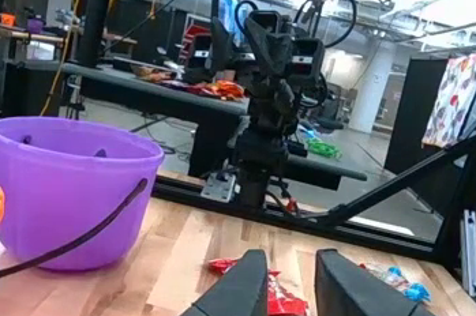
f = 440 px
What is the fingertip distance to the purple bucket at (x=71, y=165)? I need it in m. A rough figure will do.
It's 0.34 meters.

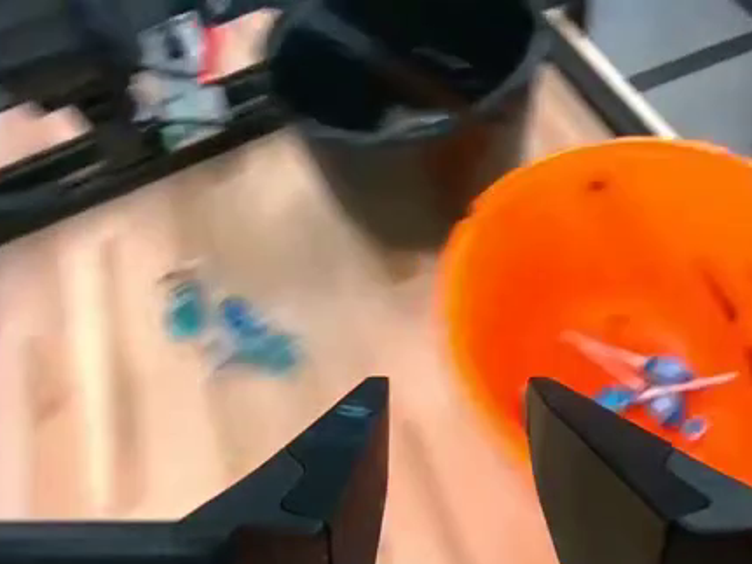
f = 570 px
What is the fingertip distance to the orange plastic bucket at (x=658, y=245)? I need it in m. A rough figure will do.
It's 0.25 meters.

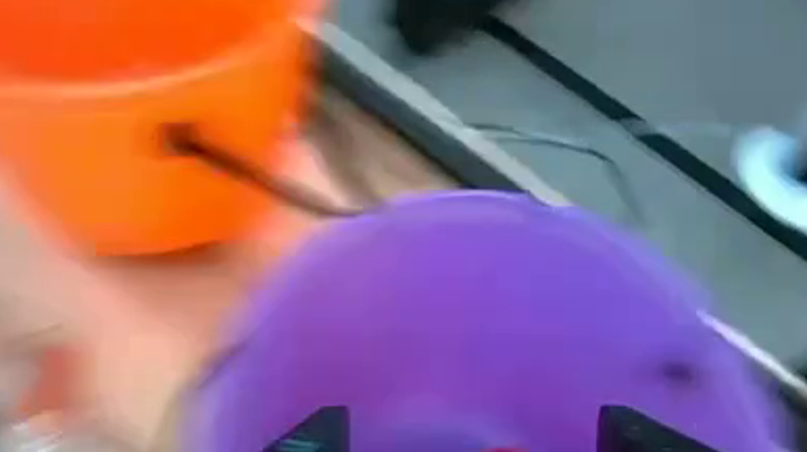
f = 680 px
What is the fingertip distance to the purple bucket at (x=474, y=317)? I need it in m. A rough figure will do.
It's 0.17 meters.

